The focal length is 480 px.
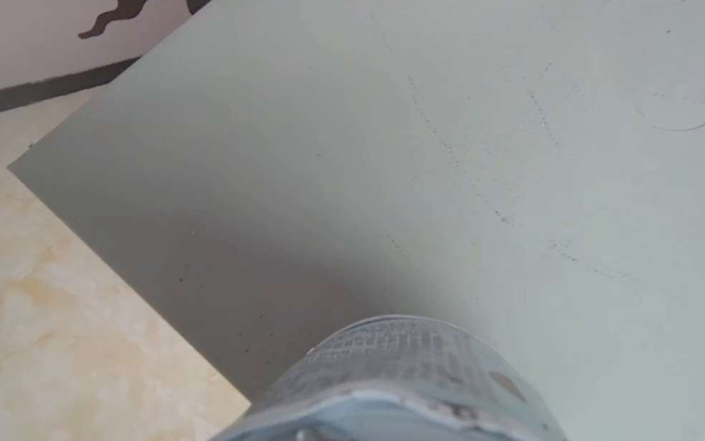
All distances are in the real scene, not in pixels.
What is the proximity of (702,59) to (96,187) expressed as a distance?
0.742 feet

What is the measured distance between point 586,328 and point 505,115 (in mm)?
72

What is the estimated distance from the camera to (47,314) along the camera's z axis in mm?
467

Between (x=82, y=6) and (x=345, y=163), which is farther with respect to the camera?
(x=82, y=6)

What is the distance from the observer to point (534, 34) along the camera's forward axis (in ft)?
0.595

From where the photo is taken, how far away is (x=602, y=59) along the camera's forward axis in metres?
0.181

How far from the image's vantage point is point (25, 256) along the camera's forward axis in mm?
481

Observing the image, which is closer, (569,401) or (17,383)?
(569,401)

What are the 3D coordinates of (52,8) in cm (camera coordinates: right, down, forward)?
(-30.2, -20.1, 49.9)

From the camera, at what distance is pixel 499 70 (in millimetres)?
175

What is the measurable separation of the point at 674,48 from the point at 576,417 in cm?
14.3

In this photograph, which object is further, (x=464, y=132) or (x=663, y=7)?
(x=663, y=7)

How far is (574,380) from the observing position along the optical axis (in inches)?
5.55

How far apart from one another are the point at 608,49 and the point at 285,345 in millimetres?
159

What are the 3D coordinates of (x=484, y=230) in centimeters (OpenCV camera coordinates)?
(4.3, 0.3, 15.4)

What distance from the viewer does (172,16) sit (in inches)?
22.18

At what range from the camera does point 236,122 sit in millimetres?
158

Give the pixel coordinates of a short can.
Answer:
(393, 399)
